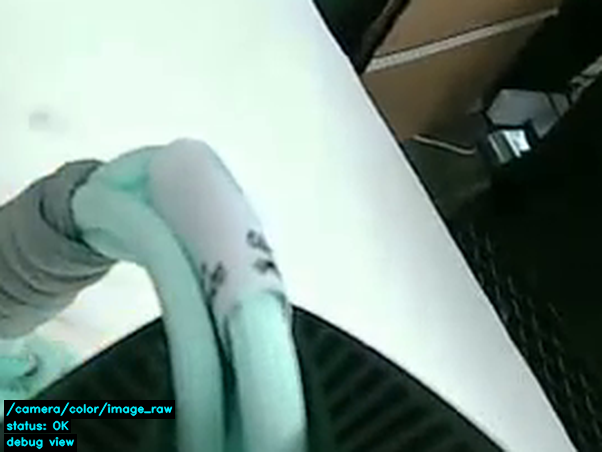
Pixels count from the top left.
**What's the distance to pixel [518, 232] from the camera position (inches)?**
30

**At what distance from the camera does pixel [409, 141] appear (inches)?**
63

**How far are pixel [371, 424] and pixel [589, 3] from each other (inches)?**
59

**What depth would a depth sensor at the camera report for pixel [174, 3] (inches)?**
22

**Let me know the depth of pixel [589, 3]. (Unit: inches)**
59

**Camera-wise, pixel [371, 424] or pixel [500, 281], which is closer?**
pixel [371, 424]

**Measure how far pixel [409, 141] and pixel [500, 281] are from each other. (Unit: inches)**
34

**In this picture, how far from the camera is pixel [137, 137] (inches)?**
20

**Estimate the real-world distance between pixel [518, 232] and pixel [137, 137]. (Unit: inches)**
14

